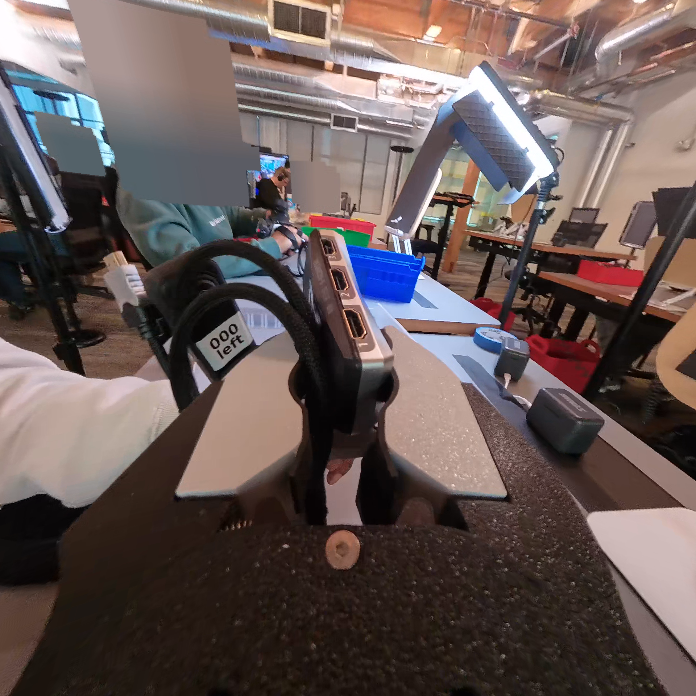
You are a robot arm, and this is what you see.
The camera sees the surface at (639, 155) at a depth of 13.5 feet.
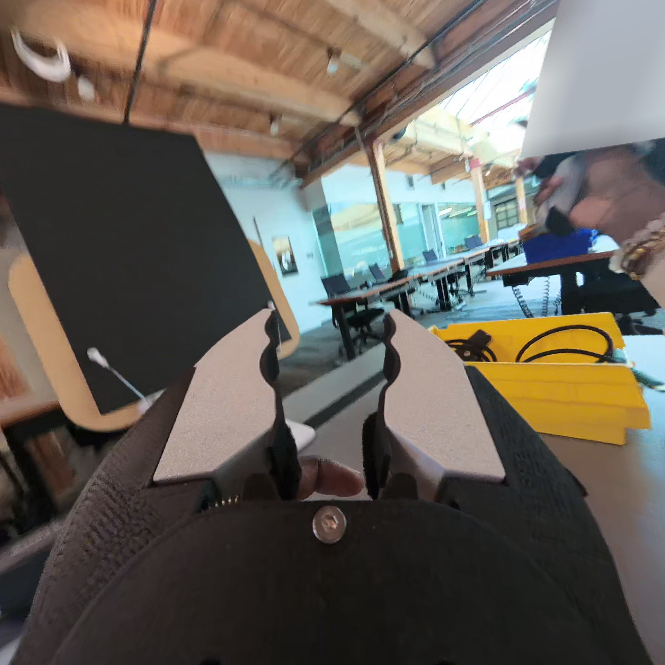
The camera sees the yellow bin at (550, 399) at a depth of 1.1 feet.
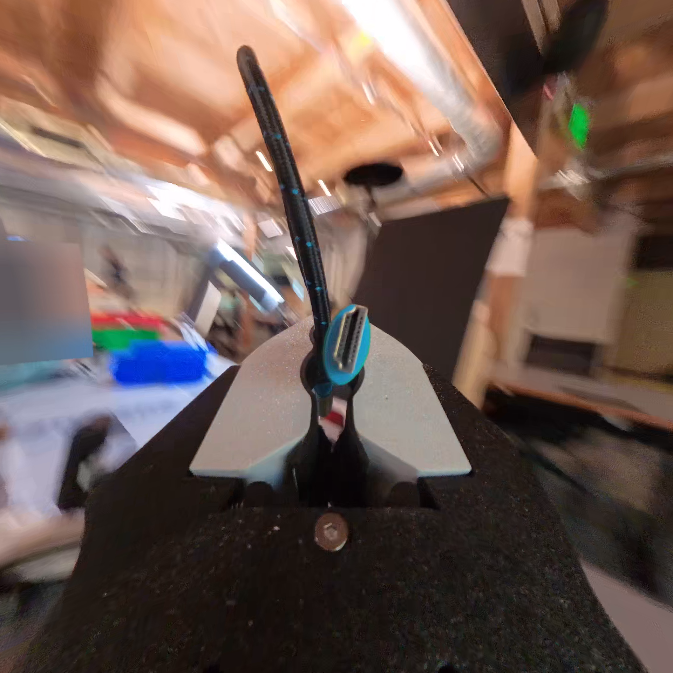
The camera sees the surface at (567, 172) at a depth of 10.2 feet.
